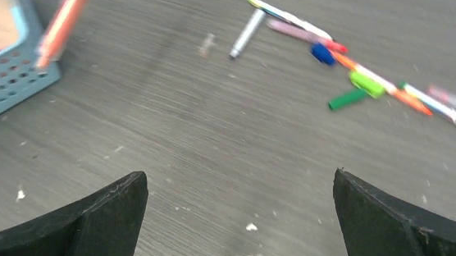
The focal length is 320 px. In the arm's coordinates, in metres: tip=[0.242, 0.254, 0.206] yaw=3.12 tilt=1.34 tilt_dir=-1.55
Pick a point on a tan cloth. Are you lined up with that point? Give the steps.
Tan cloth: pixel (1, 32)
Where the gripper would land if lowered straight down: (267, 242)
Offset right in the image ≈ -0.319 m
Offset up in the image ≈ 0.244 m
Image right, in the arm's axes = (cos(yaw), sin(yaw)) = (cos(3.12), sin(3.12)) = (-1.000, 0.022)
Image up, in the arm's axes = (-sin(yaw), cos(yaw)) = (-0.022, -1.000)
Move = offset right × image right + offset up × image up = -0.319 × (-1.000, 0.022) + 0.244 × (-0.022, -1.000) = (0.314, -0.251) m
Target = tip + move = (0.242, 0.254) + (0.314, -0.251) = (0.556, 0.003) m
Distance to move = √(0.314² + (-0.251)²) = 0.402 m
Lined up (within 0.02 m)? 0.402 ≥ 0.02, so no
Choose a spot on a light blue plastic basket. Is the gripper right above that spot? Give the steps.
Light blue plastic basket: pixel (11, 80)
Where the gripper would land if lowered straight down: (267, 242)
Offset right in the image ≈ -0.311 m
Offset up in the image ≈ 0.191 m
Image right, in the arm's axes = (cos(yaw), sin(yaw)) = (cos(3.12), sin(3.12)) = (-1.000, 0.022)
Image up, in the arm's axes = (-sin(yaw), cos(yaw)) = (-0.022, -1.000)
Move = offset right × image right + offset up × image up = -0.311 × (-1.000, 0.022) + 0.191 × (-0.022, -1.000) = (0.307, -0.198) m
Target = tip + move = (0.242, 0.254) + (0.307, -0.198) = (0.549, 0.056) m
Distance to move = √(0.307² + (-0.198)²) = 0.365 m
Lined up (within 0.02 m)? 0.365 ≥ 0.02, so no
